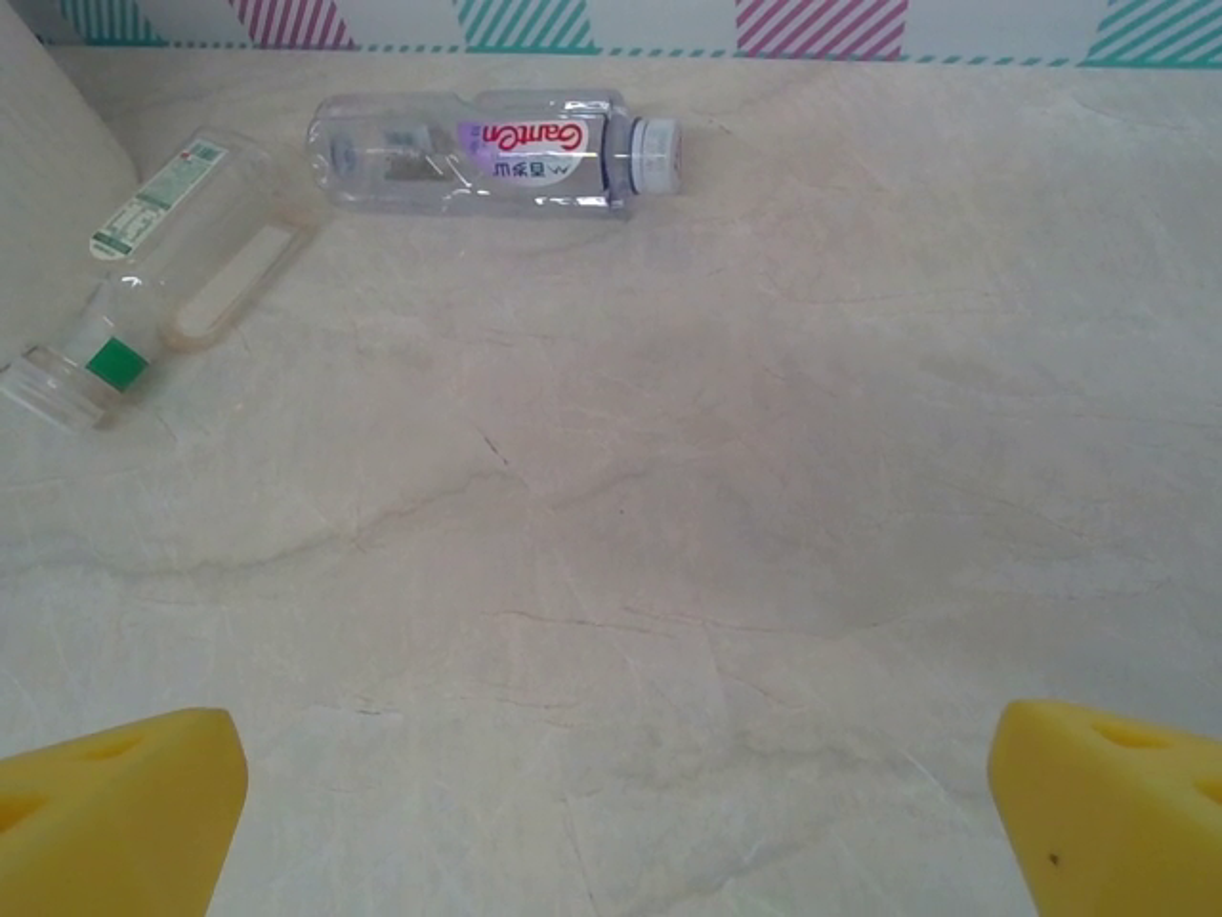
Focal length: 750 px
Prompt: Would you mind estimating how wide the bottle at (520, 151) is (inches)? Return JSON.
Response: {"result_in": 2.4}

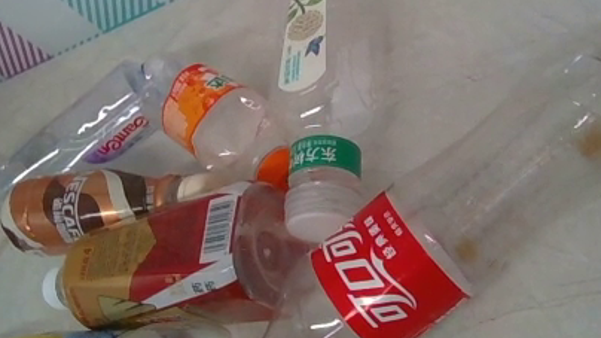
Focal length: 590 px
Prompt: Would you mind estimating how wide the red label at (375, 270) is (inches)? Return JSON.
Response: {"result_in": 1.8}

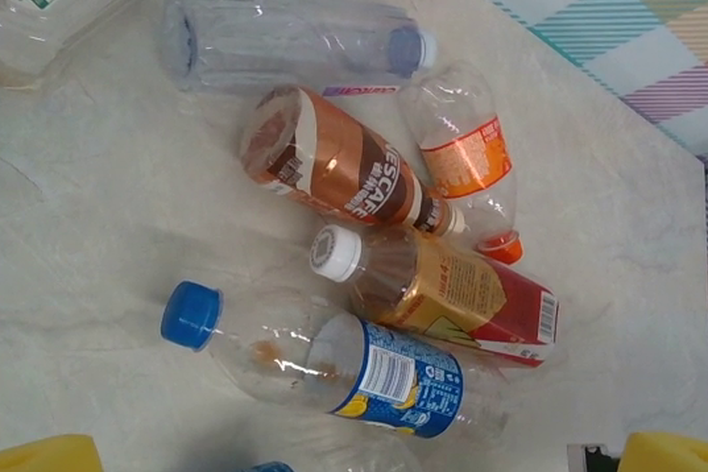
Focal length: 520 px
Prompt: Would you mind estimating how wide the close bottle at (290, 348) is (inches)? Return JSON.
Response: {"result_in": 2.2}

